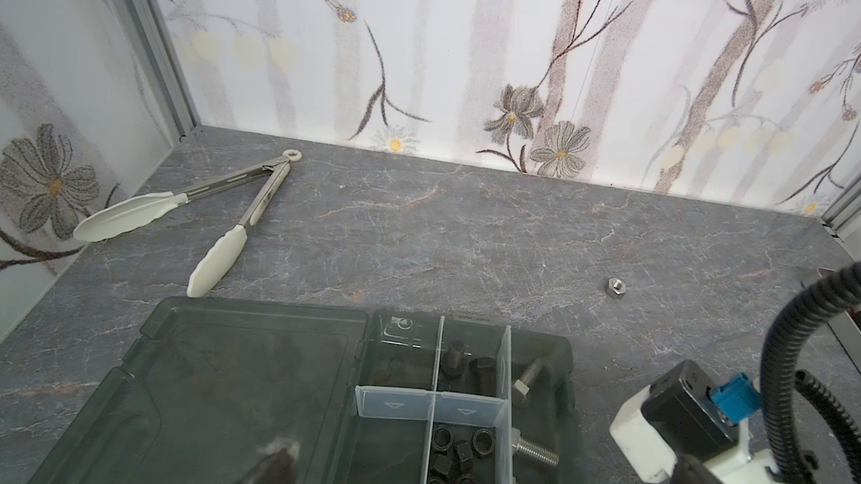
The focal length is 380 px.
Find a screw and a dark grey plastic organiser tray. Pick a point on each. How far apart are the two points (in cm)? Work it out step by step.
Screw: pixel (533, 451), depth ~ 33.3 cm
Dark grey plastic organiser tray: pixel (235, 376), depth ~ 34.1 cm
Offset across the image ~ 27.7 cm
Depth offset = 34.1 - 33.3 = 0.8 cm
Distance = sqrt(offset across the image**2 + depth offset**2) = sqrt(27.7**2 + 0.8**2) = 27.7 cm
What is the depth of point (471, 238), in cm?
51.8
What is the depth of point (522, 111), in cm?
61.4
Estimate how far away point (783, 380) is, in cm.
13.8
